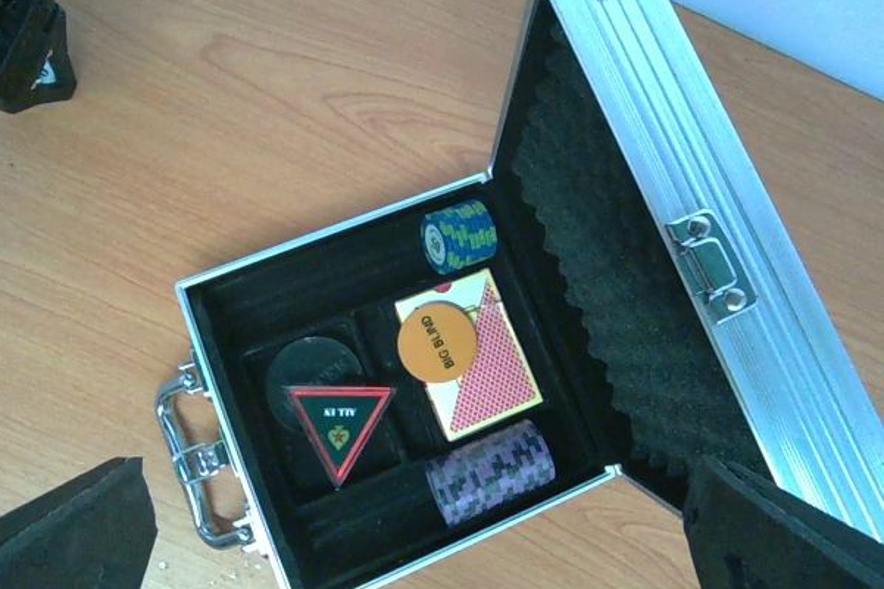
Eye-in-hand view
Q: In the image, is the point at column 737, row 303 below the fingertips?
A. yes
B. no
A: B. no
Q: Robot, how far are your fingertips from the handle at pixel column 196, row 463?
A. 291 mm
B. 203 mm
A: A. 291 mm
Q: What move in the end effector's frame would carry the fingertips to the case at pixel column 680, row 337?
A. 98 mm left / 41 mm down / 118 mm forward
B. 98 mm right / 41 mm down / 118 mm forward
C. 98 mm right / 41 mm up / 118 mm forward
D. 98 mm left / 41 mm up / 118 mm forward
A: B. 98 mm right / 41 mm down / 118 mm forward
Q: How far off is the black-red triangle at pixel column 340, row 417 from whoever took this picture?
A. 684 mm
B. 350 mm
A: B. 350 mm
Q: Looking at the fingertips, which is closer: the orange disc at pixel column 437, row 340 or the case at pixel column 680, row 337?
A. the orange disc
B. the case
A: B. the case
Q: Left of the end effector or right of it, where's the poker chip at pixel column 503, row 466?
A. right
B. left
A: A. right
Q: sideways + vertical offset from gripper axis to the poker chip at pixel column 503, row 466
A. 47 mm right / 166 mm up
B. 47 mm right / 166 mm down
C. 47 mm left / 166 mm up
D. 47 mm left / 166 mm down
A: B. 47 mm right / 166 mm down
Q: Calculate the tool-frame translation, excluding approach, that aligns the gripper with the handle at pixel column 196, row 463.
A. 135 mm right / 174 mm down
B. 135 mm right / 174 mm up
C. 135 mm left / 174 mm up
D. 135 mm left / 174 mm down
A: D. 135 mm left / 174 mm down
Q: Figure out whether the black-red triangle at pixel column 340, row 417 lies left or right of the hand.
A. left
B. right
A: A. left
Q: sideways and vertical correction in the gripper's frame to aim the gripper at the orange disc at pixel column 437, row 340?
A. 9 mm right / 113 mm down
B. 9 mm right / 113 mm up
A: A. 9 mm right / 113 mm down
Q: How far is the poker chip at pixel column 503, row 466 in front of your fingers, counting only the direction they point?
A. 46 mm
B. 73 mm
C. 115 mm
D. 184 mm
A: D. 184 mm
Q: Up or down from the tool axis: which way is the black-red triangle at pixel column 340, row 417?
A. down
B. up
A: A. down
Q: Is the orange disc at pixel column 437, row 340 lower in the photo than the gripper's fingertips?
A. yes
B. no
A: B. no
